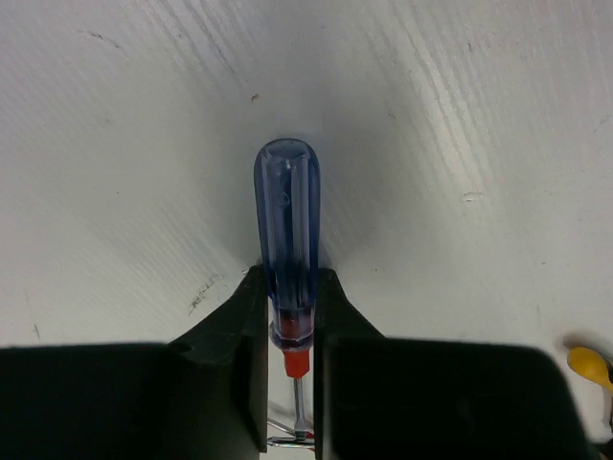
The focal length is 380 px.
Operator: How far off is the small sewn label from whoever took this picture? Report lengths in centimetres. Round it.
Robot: Not in view
Operator: What's the distance from my viewpoint to the blue-handled screwdriver? Report lengths in centimetres. Round it.
Robot: 12 centimeters
